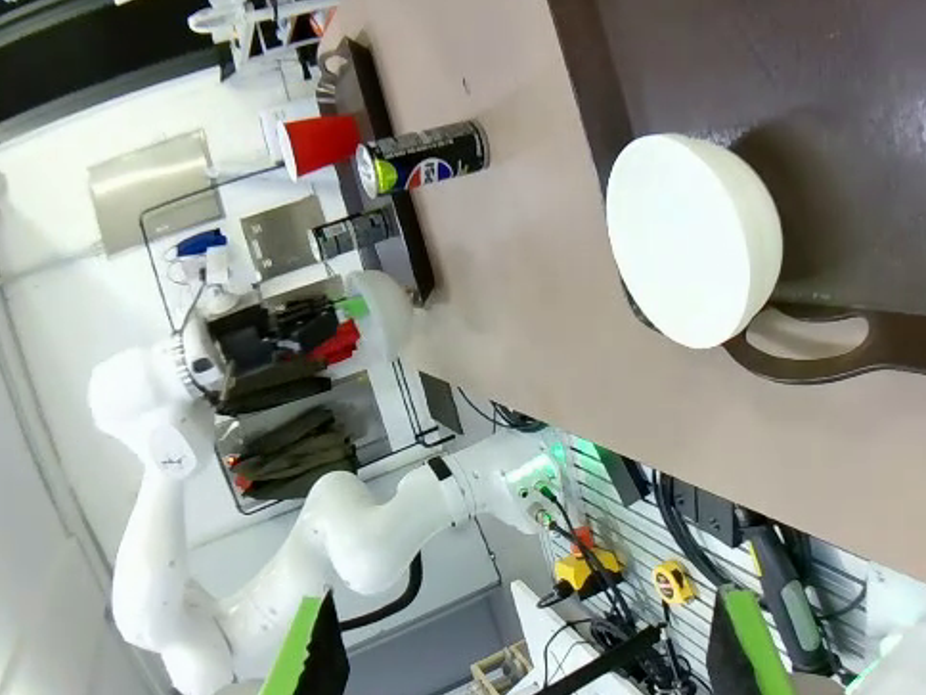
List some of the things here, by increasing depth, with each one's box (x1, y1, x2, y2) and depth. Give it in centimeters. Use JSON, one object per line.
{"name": "white bowl", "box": [606, 134, 783, 348], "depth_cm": 31.5}
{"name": "black soda can", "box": [356, 121, 488, 197], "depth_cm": 57.4}
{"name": "yellow tape measure", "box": [652, 561, 696, 605], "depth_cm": 87.2}
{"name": "dark brown tray", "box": [316, 38, 434, 304], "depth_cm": 88.4}
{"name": "red cup", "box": [277, 115, 362, 180], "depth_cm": 92.3}

